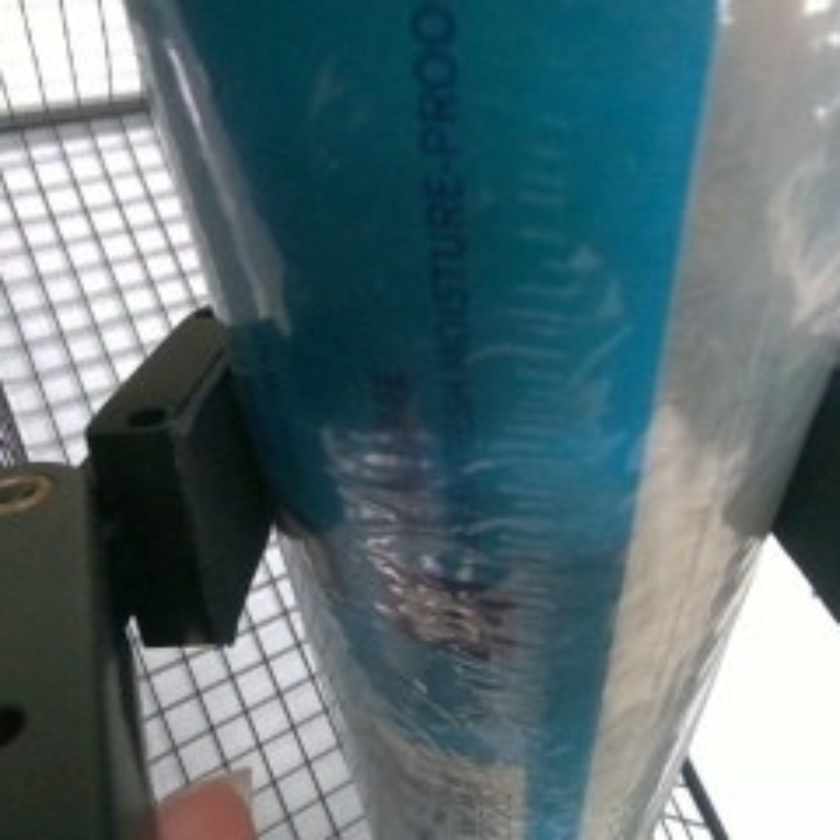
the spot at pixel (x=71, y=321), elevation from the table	0mm
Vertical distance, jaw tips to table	200mm
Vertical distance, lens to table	292mm
